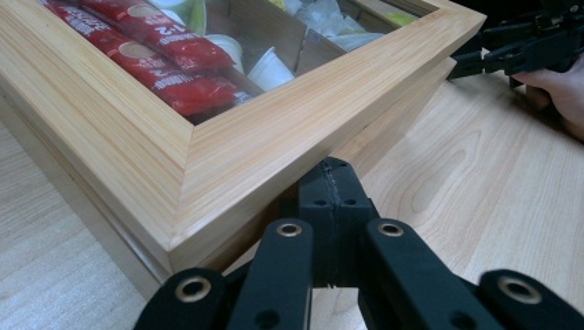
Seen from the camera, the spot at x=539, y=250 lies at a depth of 8.6 in.
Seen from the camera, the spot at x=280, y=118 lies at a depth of 3.4 in.
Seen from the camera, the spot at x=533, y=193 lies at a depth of 10.3 in.
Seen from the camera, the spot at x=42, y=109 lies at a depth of 2.8 in.
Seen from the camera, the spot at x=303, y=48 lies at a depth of 7.7 in.
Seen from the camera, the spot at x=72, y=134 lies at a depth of 2.7 in.
